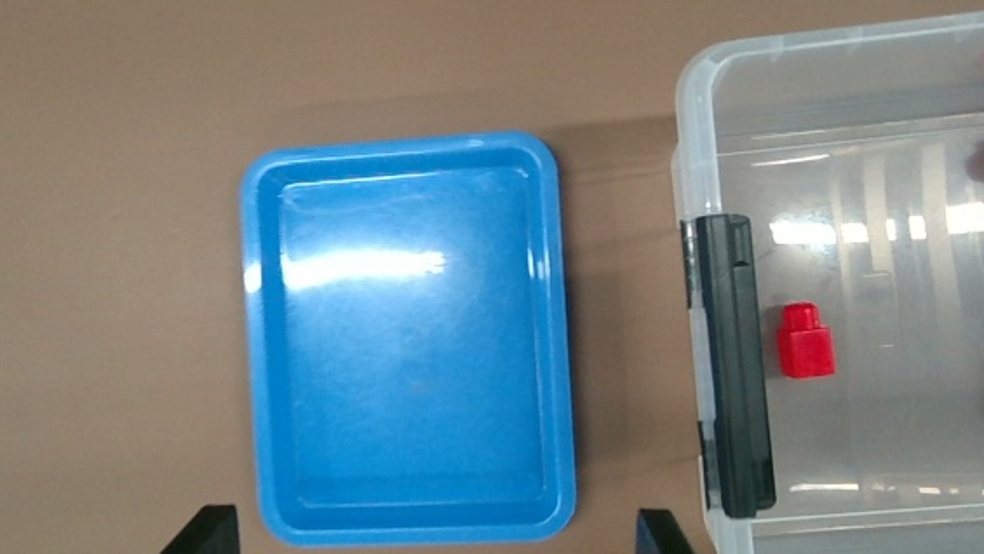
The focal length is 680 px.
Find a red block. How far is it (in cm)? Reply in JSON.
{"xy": [807, 340], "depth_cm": 52.1}
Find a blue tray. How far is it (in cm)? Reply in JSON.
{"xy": [256, 354], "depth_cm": 56.7}
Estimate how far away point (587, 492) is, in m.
0.57
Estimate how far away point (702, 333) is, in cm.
40.6
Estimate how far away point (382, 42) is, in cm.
58.4
